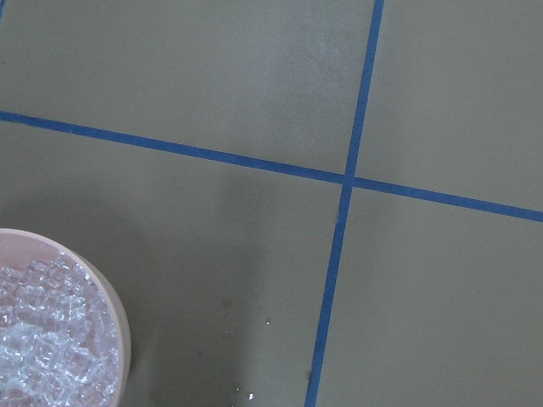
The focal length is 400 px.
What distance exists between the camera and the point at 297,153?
415 mm

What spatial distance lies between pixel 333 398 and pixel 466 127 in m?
0.302

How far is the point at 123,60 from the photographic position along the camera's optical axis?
43.1 centimetres

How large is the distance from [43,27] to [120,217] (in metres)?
0.228

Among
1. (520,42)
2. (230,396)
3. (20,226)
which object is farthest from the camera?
(520,42)

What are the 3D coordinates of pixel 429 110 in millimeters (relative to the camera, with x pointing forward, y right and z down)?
(420, 166, -97)

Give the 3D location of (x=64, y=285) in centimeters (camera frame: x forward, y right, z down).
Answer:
(35.8, -18.3, 7.2)

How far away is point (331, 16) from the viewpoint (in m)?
0.437

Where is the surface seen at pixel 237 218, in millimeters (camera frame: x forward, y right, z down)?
(405, -35, 15)

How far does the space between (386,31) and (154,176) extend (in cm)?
29.1

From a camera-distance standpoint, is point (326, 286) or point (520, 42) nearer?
point (326, 286)

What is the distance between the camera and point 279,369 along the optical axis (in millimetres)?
384

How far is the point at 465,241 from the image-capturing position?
40.0 cm

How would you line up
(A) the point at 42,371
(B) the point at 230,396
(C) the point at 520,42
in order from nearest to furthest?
(A) the point at 42,371
(B) the point at 230,396
(C) the point at 520,42

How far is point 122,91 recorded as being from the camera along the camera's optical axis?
42.6 cm

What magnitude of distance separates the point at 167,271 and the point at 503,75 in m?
0.405

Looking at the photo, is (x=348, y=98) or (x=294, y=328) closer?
(x=294, y=328)

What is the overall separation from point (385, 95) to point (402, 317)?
0.226 m

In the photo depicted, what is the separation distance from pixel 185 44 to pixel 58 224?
229 mm

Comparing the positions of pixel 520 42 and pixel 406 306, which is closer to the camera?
pixel 406 306

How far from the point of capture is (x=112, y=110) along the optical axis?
423mm

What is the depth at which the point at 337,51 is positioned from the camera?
431 millimetres

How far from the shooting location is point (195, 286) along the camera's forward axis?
0.396 metres
